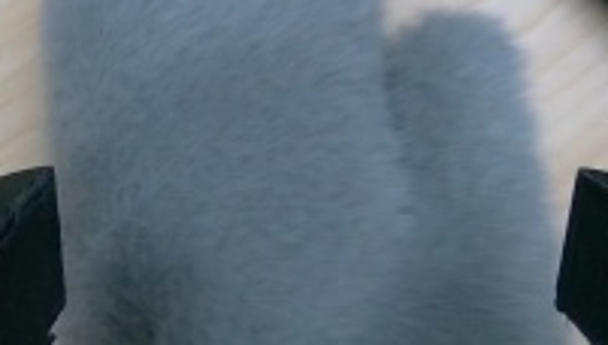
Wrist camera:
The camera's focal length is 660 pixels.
The picture puts the mitten at (x=249, y=180) at a depth of 14.6 centimetres.
From the look of it, the point at (x=101, y=116) is 15.8 centimetres from the camera.
The Euclidean distance from the point at (x=412, y=334) to the mitten at (x=249, y=180) measures 4.8 centimetres.
The distance from the camera to the point at (x=412, y=334) is 12.8 centimetres.
